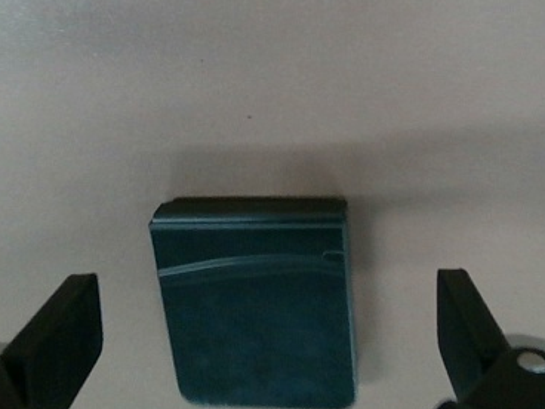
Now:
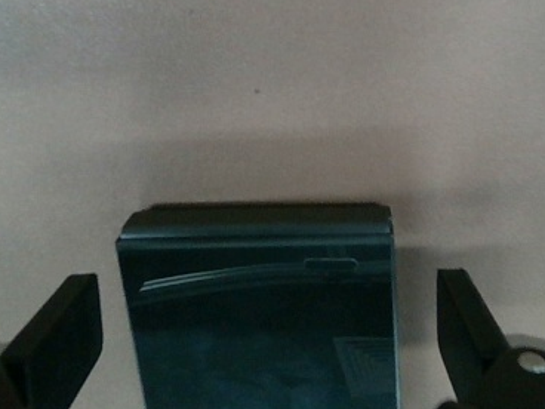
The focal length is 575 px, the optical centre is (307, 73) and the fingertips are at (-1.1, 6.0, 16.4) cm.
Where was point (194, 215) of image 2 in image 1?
[210, 206]
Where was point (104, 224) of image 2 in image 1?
[140, 211]
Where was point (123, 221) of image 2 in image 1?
[154, 209]
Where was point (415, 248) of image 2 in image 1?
[382, 238]
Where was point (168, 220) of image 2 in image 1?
[189, 208]
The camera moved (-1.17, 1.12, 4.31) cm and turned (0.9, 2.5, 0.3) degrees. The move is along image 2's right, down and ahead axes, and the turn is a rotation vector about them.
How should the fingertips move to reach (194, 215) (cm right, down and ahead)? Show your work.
In image 1: (210, 206)
Lens distortion: small
With the camera's turn undone = (210, 206) rotated by (-0.9, -2.5, -0.3) degrees = (184, 217)
Disparity in x = 184 - 194 = -10 px
Pixels from centre = 184 - 307 = -123 px
Depth = (focal length * move right - pixels from centre * move ahead) / disparity = (575 * (-1.17) - (-123) * 4.31) / (-10) = (-672.75 - (-530.13)) / (-10) = -142.62 / (-10) = 14.3 cm
Right of the camera = (x - centre x) * depth / focal length = (194 - 307) * 14.3 / 575 = -2.8 cm
Down from the camera = (y - centre y) * depth / focal length = (215 - 73) * 14.3 / 575 = 3.5 cm
From the fingertips = (right, down, depth) - fingertips = (-2.8, 3.5, 14.3) - (-1.1, 6.0, 16.4) = (-1.7, -2.5, -2.1) cm
Is that point where the fingertips would close? no
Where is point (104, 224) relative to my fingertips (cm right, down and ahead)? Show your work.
In image 1: (140, 211)
Lens distortion: small
With the camera's turn undone = (140, 211) rotated by (-0.9, -2.5, -0.3) degrees = (112, 224)
Disparity in x = 112 - 104 = 8 px, too small to triangulate
Depth: about 16.0 cm
Right of the camera = (x - centre x) * depth / focal length = (104 - 307) * 16.0 / 575 = -5.6 cm
Down from the camera = (y - centre y) * depth / focal length = (224 - 73) * 16.0 / 575 = 4.2 cm
From the fingertips = (right, down, depth) - fingertips = (-5.6, 4.2, 16.0) - (-1.1, 6.0, 16.4) = (-4.5, -1.8, -0.4) cm
Is that point where the fingertips would close? no
